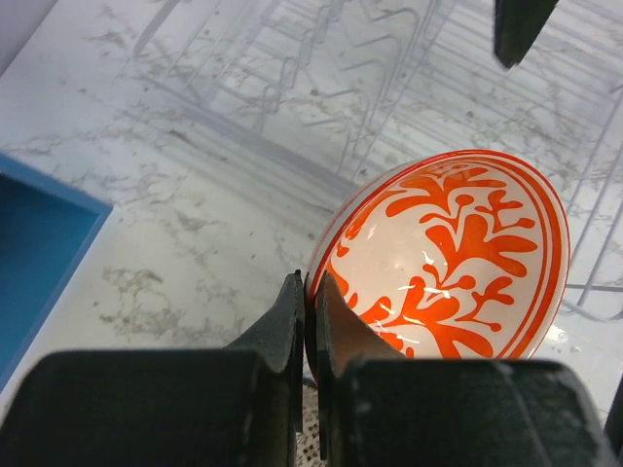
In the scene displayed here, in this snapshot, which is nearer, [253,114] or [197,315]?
[197,315]

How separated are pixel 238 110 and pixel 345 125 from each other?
0.113 metres

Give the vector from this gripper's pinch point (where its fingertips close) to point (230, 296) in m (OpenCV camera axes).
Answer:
(-0.082, 0.040, 0.216)

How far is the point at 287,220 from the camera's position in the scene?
37.9 cm

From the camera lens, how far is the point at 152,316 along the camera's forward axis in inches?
14.27

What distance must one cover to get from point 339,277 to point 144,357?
5.32 inches

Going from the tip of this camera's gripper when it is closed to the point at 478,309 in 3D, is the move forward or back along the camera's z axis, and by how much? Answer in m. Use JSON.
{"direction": "forward", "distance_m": 0.034}

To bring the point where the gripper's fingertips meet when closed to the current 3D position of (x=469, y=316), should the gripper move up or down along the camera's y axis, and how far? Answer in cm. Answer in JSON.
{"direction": "down", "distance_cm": 2.1}

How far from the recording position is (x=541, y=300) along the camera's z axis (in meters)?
0.166

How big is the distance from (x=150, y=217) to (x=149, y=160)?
0.061 meters

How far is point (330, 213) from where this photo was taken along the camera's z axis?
0.379 m

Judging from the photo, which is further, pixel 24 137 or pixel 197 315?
pixel 24 137

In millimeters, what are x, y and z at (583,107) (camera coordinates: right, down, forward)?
(281, -135, 398)

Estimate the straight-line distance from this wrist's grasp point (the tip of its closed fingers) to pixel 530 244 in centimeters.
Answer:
9.7

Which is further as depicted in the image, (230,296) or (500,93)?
(500,93)

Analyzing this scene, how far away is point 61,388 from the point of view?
0.033m

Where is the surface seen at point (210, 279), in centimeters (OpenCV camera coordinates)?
(-10.3, 4.3, 36.8)

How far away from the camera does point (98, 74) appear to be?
1.352 ft

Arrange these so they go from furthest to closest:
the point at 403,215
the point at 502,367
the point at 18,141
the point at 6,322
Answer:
the point at 18,141
the point at 6,322
the point at 403,215
the point at 502,367

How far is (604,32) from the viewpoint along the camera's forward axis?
0.414m

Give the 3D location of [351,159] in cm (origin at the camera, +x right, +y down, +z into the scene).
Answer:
(3.5, -7.7, 39.0)

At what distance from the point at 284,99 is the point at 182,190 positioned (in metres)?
0.143

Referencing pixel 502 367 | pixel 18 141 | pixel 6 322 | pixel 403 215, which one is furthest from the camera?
pixel 18 141

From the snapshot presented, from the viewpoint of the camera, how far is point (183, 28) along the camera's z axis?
0.422 meters

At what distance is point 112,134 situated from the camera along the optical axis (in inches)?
15.68

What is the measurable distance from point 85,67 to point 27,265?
22.0 centimetres

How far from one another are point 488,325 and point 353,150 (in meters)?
0.252
